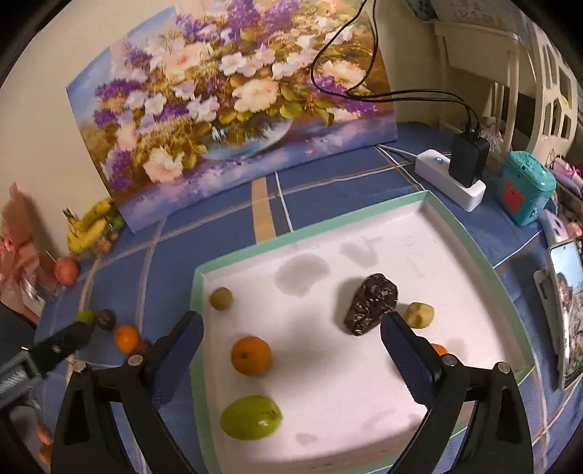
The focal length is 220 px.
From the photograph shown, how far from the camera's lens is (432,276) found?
192 mm

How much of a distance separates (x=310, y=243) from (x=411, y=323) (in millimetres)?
136

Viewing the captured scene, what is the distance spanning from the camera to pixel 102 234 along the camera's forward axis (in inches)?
14.61

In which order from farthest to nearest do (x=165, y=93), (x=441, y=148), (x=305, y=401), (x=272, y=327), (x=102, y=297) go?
(x=441, y=148)
(x=102, y=297)
(x=165, y=93)
(x=272, y=327)
(x=305, y=401)

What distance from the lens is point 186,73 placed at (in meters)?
0.250

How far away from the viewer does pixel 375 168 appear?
12.77 inches

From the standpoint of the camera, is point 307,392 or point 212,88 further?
point 212,88

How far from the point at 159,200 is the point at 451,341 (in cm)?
49.4

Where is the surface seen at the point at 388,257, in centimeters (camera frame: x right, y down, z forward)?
(10.4, 0.7, 22.0)

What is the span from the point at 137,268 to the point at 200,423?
28.7 cm

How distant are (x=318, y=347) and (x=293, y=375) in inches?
1.33

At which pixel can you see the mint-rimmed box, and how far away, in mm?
(470, 240), 174 mm

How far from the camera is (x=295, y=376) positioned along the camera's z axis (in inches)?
6.80

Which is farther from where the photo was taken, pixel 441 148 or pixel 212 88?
pixel 441 148

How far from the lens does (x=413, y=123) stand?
1.361ft

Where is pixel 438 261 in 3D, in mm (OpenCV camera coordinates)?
(157, 12, 199)

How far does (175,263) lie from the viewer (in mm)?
300

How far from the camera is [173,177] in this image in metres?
0.356
